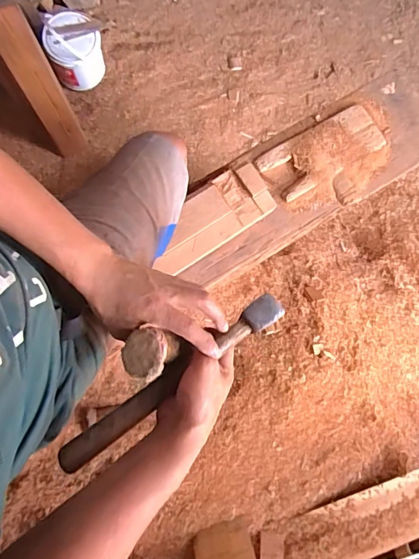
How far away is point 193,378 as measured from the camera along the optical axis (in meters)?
0.491

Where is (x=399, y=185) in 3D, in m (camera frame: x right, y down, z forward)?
(0.688, -0.347, 1.558)

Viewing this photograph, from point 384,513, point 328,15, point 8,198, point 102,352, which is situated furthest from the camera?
point 328,15

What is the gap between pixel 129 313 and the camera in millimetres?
494

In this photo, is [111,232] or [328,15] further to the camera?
[328,15]

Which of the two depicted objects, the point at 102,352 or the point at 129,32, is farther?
the point at 129,32

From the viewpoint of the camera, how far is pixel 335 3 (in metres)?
1.706

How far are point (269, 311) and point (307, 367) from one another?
0.493m

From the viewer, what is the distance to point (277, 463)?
3.066 ft

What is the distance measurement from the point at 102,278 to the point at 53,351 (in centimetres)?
9.5

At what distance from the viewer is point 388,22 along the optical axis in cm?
165.7

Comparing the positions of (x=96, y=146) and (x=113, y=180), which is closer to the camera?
(x=113, y=180)

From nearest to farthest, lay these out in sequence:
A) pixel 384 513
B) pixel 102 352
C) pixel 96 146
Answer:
pixel 102 352
pixel 384 513
pixel 96 146

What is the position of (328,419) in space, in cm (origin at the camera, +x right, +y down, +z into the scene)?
(25.8, 29.8, 99.6)

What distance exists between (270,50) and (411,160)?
95.4cm

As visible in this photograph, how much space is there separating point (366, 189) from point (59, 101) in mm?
940

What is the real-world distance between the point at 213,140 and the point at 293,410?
38.30 inches

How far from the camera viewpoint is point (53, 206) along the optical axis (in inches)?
19.18

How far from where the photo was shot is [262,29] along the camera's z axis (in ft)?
5.246

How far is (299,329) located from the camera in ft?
3.354

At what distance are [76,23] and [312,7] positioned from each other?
95.4cm

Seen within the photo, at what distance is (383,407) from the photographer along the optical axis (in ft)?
3.620

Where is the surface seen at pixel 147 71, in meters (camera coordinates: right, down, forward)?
(-0.228, -0.760, 1.503)
